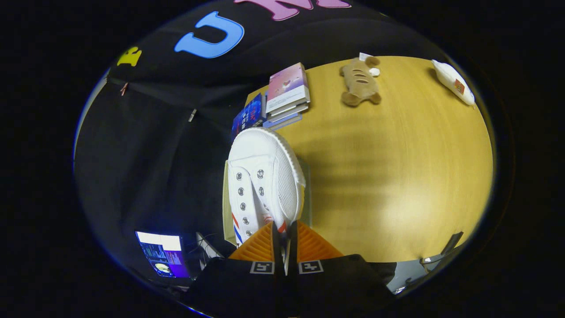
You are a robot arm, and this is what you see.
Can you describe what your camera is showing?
A wide, round view shows my orange-and-black gripper at a white shoe on a wooden table, with a stack of books or boxes, a brown toy-like object and a white-and-brown item further back, and colourful letters on a black backdrop.
From the camera's viewpoint, is pixel (333, 108) closer in than the pale wooden tabletop at (397, 176)? Yes or no?
no
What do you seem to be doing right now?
I seem to be handling a white lace-up style shoe with my gripper.
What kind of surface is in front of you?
It's a light wooden tabletop, with a black cloth or backdrop next to it.
